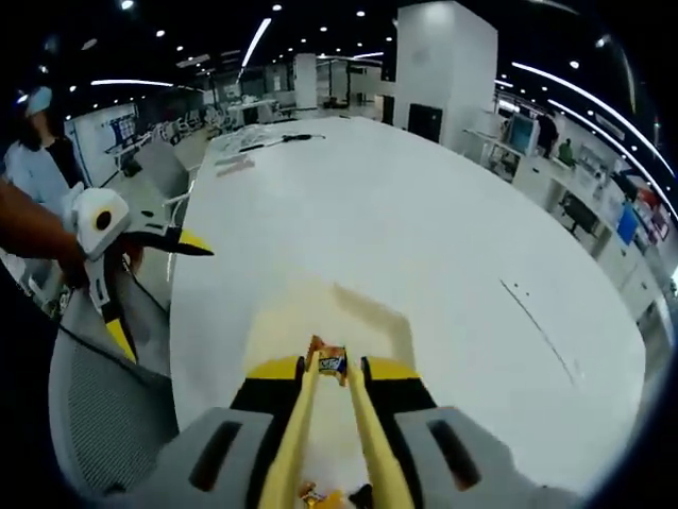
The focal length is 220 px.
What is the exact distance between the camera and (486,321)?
290 millimetres

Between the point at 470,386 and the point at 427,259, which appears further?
the point at 427,259

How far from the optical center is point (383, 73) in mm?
2572

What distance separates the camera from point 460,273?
1.196 ft

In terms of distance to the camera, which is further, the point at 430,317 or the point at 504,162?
the point at 504,162

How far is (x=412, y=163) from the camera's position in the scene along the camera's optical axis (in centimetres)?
75.9

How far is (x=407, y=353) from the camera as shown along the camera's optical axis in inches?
9.32

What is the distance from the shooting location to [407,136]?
1109mm

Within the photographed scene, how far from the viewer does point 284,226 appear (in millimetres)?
451

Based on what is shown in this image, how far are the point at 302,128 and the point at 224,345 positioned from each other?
1313 millimetres

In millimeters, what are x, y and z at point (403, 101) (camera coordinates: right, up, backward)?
(904, 2138, -2499)

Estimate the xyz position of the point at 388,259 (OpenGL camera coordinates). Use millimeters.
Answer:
(87, -9, -386)

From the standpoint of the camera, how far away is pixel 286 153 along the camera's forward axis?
815 mm

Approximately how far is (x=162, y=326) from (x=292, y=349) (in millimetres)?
242

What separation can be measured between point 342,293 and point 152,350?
0.312 metres

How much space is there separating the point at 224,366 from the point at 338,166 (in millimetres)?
652

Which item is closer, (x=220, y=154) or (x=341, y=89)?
(x=220, y=154)
